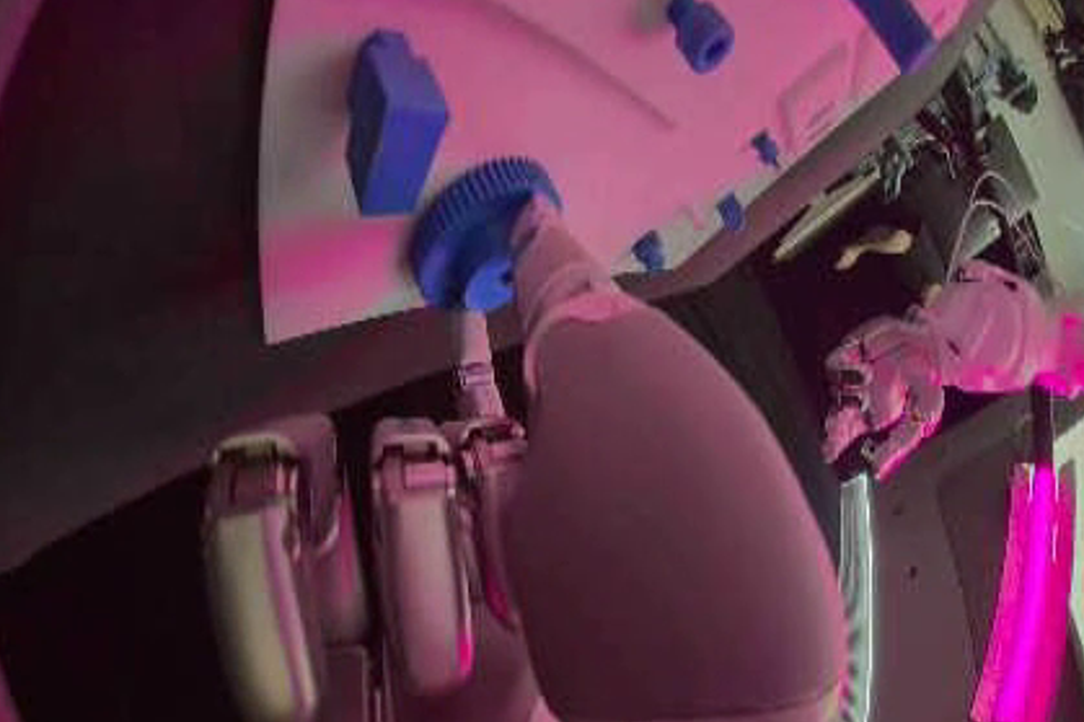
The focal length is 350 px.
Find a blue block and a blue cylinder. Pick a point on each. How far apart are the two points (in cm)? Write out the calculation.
Blue block: pixel (399, 112), depth ≈ 4.6 cm
Blue cylinder: pixel (704, 37), depth ≈ 6.1 cm
Difference in the image plane ≈ 6.6 cm
Depth difference = 6.1 - 4.6 = 1.5 cm
Total distance = sqrt(difference in the image plane^2 + depth difference^2) = sqrt(6.6^2 + 1.5^2) = 6.8 cm
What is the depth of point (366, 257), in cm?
10.7
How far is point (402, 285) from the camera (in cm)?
13.5
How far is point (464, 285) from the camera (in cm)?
11.9
